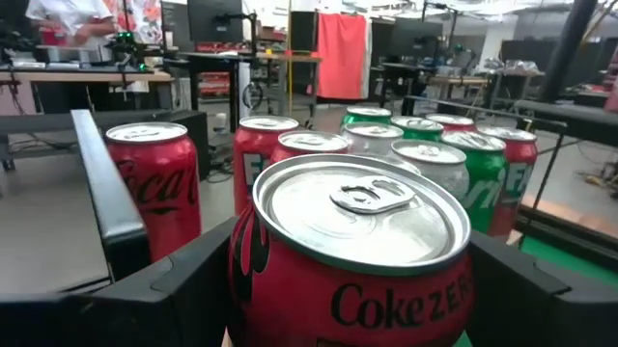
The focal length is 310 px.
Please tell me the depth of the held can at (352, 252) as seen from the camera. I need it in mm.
60 millimetres.
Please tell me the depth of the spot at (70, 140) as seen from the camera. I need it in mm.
2461 millimetres.
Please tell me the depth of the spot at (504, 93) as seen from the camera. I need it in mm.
4954 millimetres.
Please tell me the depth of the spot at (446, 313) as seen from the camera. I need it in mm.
63 millimetres.
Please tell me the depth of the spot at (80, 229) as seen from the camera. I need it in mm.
1797 millimetres.
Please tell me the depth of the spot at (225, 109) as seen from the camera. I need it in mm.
4757 millimetres.
